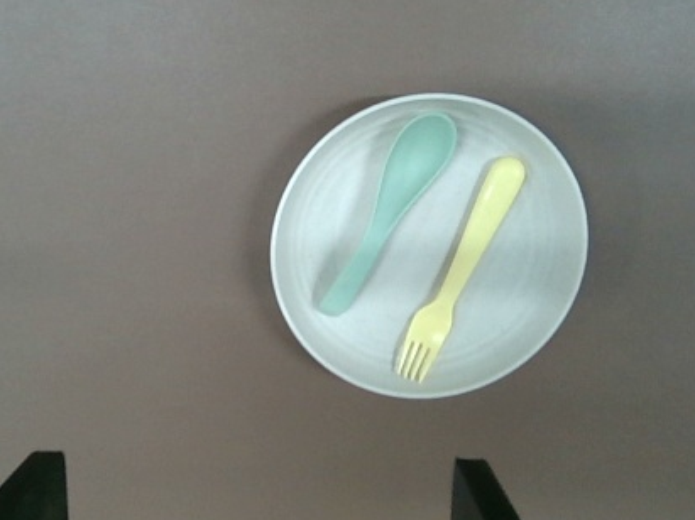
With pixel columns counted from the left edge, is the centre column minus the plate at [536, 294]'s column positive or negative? negative
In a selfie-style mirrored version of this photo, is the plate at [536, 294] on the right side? no
